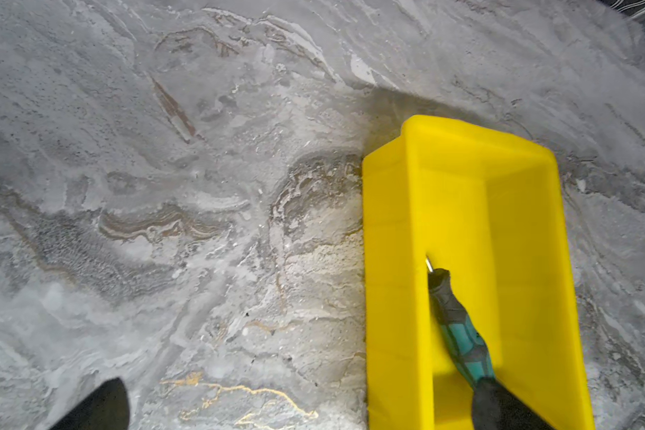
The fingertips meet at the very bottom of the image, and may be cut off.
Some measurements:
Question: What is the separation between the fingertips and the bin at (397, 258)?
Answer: around 18.6 cm

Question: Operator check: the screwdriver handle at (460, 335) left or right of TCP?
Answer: right

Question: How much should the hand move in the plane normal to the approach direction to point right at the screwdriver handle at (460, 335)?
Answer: right 13.8 cm / down 14.8 cm

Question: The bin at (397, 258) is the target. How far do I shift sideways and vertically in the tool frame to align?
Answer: right 7.3 cm / down 6.9 cm

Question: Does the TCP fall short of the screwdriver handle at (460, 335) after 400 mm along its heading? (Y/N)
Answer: N

